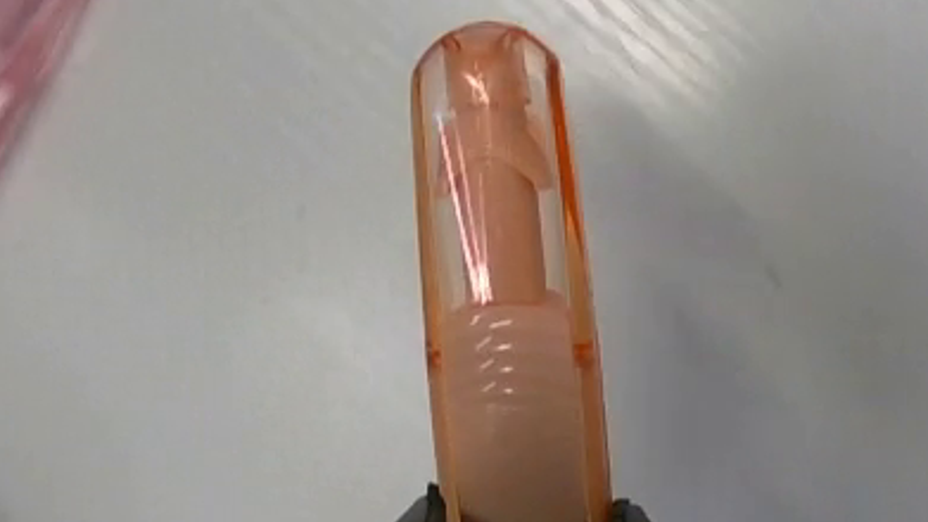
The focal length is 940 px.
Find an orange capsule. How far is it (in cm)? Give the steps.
Location: (511, 338)
Edge pixels: (426, 326), (591, 311)
Span in the image = √((591 − 426)² + (326 − 311)²) = 166 px
Physical span ≈ 2.1 cm
Distance from the camera = focal length × physical span ÷ span in the image = 940 × 2.1 ÷ 166 = 11.9 cm
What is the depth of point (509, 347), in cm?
11.3
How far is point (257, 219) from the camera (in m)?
0.209
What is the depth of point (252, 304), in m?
0.216
